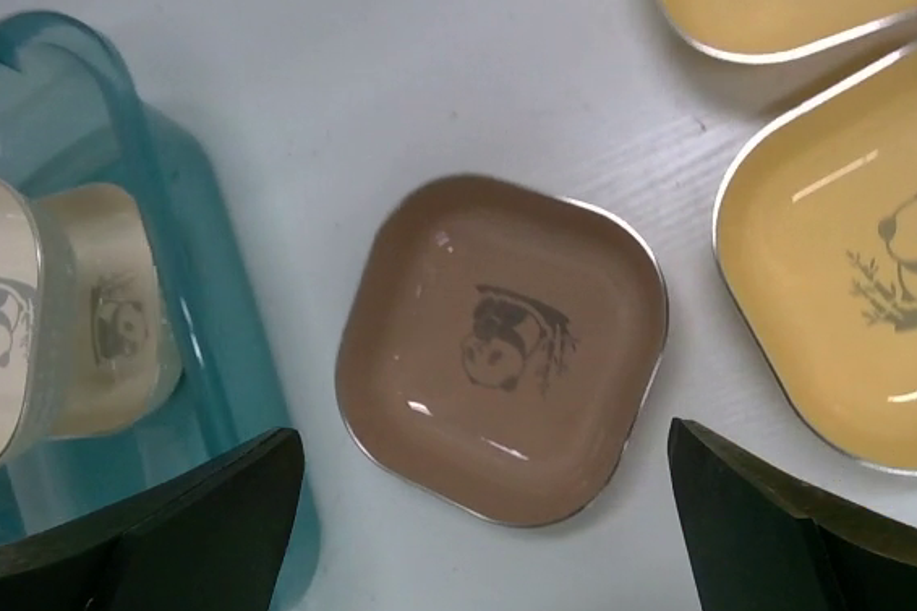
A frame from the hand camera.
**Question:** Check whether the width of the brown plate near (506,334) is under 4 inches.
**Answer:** Nope.

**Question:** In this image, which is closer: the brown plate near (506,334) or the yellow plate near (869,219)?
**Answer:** yellow plate

